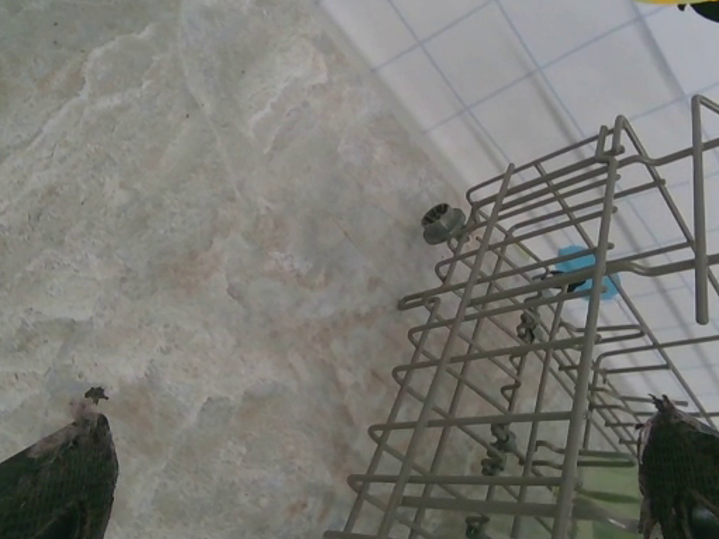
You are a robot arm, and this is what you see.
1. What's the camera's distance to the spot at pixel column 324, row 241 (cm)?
36.9 centimeters
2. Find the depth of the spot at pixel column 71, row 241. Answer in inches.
10.1 inches
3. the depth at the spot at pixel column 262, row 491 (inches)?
11.5 inches
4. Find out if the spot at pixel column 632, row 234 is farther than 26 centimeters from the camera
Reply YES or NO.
YES
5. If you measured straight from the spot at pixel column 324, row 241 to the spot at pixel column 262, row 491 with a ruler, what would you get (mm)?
158 millimeters
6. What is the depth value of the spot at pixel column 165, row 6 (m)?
0.326 meters
